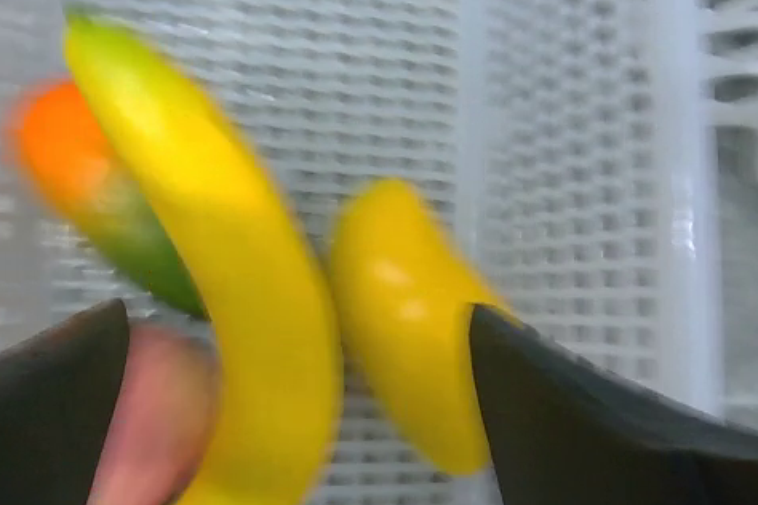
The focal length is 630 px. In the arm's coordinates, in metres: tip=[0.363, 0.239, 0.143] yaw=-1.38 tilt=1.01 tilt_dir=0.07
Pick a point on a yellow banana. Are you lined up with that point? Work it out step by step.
Yellow banana: at (234, 309)
Going straight down, the gripper lands at: (273, 319)
Offset right in the picture ≈ -0.012 m
Offset up in the picture ≈ 0.003 m
Picture right, in the arm's axes = (cos(yaw), sin(yaw)) = (cos(-1.38), sin(-1.38)) = (0.190, -0.982)
Picture up, in the arm's axes = (-sin(yaw), cos(yaw)) = (0.982, 0.190)
Move = offset right × picture right + offset up × picture up = -0.012 × (0.190, -0.982) + 0.003 × (0.982, 0.190) = (0.001, 0.012) m
New position = tip + move = (0.363, 0.239) + (0.001, 0.012) = (0.364, 0.251) m
Length of the move = √(0.001² + 0.012²) = 0.012 m
Lined up (within 0.02 m)? 0.012 < 0.02, so yes
